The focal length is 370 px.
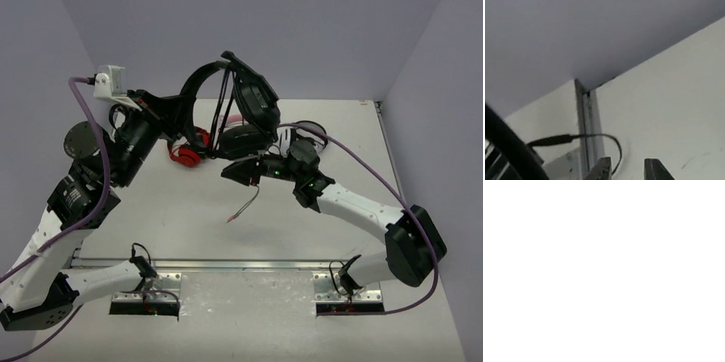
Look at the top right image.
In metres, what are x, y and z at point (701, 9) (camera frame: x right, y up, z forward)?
(0.180, 0.149, 0.683)

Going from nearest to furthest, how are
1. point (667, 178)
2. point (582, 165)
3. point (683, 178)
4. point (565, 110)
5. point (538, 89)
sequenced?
point (667, 178), point (683, 178), point (582, 165), point (565, 110), point (538, 89)

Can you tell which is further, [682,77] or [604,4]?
[604,4]

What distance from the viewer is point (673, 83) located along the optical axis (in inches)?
23.93

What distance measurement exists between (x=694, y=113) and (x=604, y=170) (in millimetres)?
428

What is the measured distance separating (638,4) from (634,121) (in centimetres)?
21.6

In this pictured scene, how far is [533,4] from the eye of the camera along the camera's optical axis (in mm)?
652

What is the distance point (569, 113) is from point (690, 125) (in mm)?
252

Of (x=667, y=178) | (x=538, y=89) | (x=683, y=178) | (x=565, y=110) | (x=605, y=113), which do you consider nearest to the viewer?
(x=667, y=178)

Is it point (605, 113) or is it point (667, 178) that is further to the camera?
point (605, 113)

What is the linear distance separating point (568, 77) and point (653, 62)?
7.16 inches

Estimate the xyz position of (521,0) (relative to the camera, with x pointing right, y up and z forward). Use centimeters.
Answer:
(-14.2, 15.2, 64.6)

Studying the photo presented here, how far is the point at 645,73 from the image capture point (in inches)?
26.32

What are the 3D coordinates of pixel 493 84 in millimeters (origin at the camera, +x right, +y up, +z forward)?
(-221, 10, 757)

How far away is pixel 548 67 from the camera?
2.425 feet

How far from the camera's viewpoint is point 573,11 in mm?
667

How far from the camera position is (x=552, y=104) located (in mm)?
745

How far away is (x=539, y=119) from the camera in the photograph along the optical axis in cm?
73.6

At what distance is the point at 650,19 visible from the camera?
688 mm

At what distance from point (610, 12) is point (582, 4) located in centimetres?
5.3

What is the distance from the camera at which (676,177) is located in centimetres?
48.0

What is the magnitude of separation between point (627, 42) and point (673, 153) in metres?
0.278

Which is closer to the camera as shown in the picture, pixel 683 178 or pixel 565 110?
pixel 683 178
